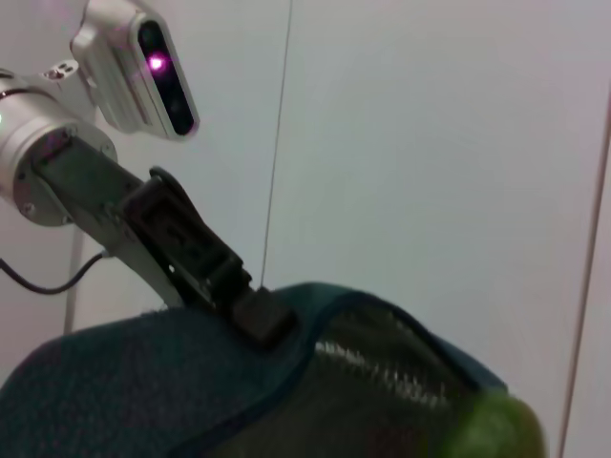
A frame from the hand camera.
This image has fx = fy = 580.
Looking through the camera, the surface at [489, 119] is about 399 mm away.
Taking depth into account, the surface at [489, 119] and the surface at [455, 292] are 126 mm apart.
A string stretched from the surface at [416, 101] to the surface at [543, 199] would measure 136 mm.
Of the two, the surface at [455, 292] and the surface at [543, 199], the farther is the surface at [455, 292].
